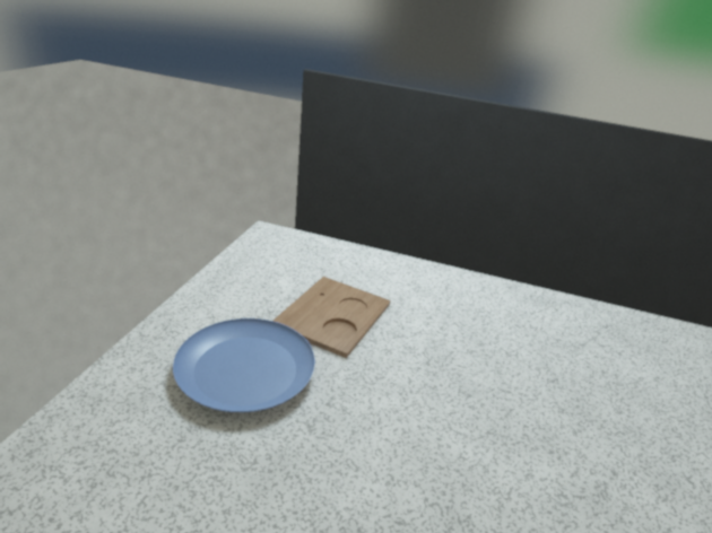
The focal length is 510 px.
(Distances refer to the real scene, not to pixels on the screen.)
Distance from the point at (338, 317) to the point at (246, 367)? 6.9 inches
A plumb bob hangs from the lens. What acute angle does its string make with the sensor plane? 30°
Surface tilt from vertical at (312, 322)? 90°
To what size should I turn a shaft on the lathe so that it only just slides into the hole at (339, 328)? 2.1 inches
